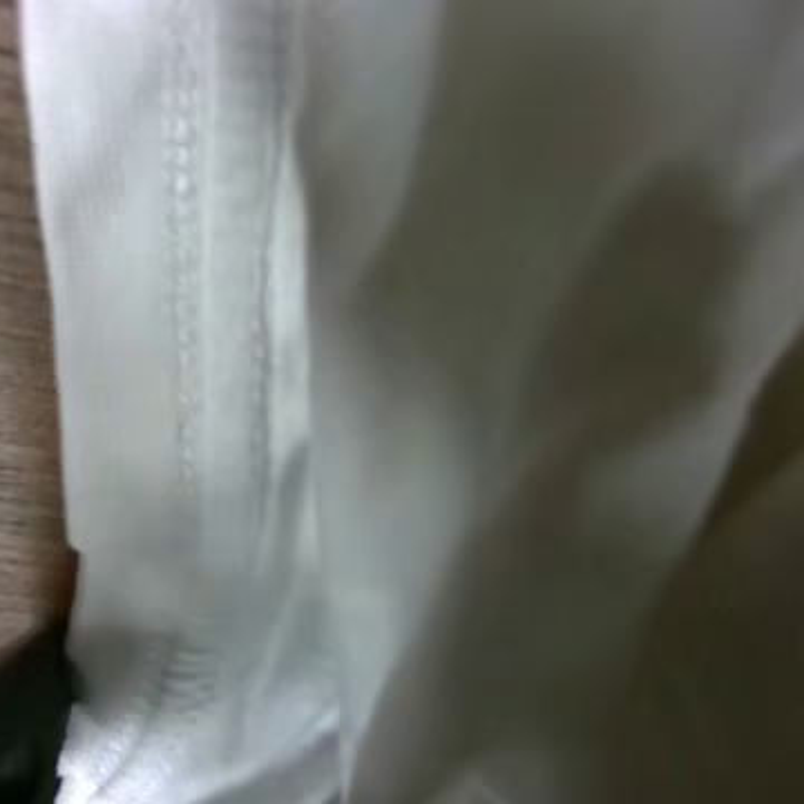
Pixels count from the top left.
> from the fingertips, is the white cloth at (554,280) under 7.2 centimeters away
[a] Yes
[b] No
[a]
